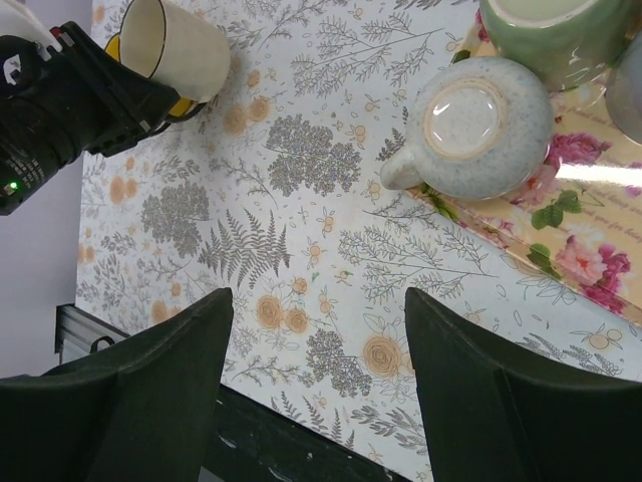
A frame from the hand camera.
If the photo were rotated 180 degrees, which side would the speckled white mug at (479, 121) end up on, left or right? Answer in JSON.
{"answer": "left"}
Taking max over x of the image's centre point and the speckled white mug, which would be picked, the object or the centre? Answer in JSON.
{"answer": "the object"}
